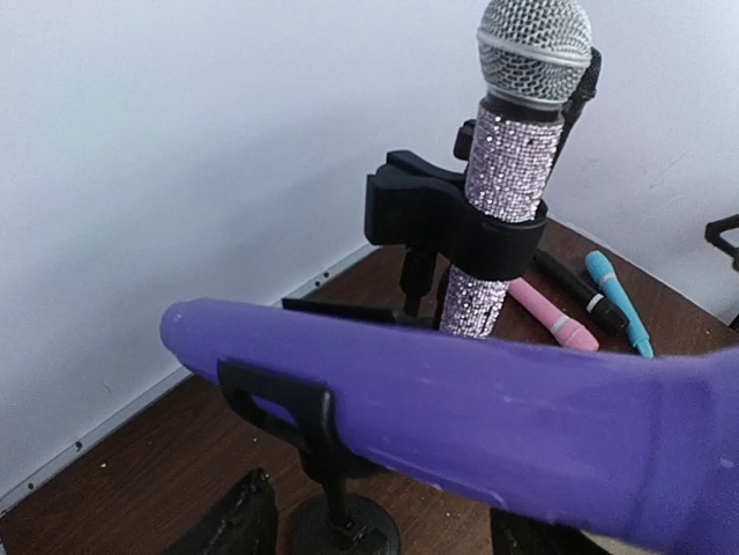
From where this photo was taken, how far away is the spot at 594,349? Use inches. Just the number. 19.2
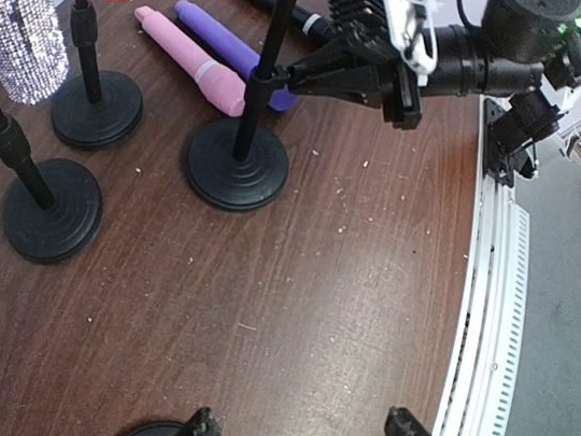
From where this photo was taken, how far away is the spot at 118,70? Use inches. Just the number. 15.6
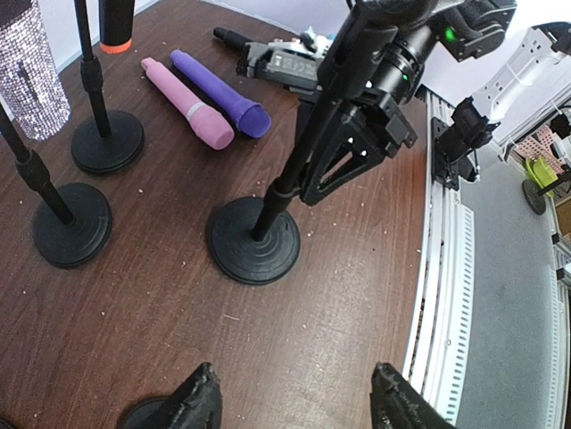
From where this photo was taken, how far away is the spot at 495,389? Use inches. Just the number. 15.3
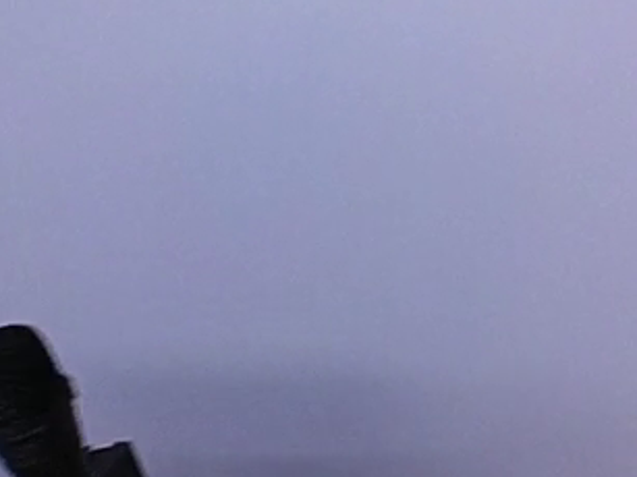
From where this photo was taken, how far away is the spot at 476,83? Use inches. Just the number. 19.5
